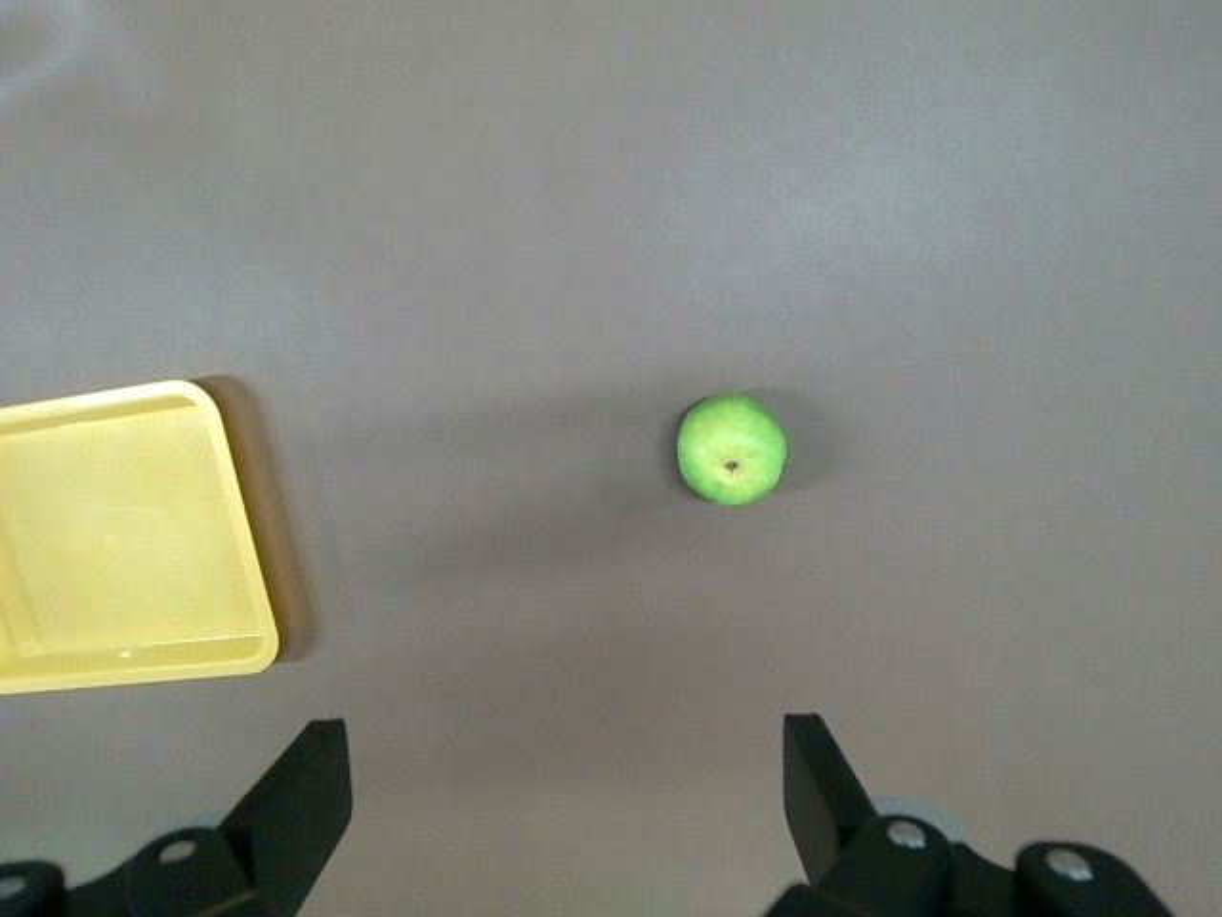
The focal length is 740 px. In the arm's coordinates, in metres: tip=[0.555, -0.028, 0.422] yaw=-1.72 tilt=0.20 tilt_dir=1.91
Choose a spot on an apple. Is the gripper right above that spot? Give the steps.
Apple: at (732, 444)
Spot straight below the gripper: (686, 439)
Error right in the picture ≈ 0.031 m
Error up in the picture ≈ 0.000 m
Picture right, in the arm's axes = (cos(yaw), sin(yaw)) = (cos(-1.72), sin(-1.72)) = (-0.149, -0.989)
Picture up, in the arm's axes = (-sin(yaw), cos(yaw)) = (0.989, -0.149)
Move = error right × picture right + error up × picture up = 0.031 × (-0.149, -0.989) + 0.000 × (0.989, -0.149) = (-0.005, -0.031) m
Target = tip + move = (0.555, -0.028) + (-0.005, -0.031) = (0.550, -0.059) m
Distance to move = √((-0.005)² + (-0.031)²) = 0.031 m
Lined up (within 0.02 m)? 0.031 ≥ 0.02, so no
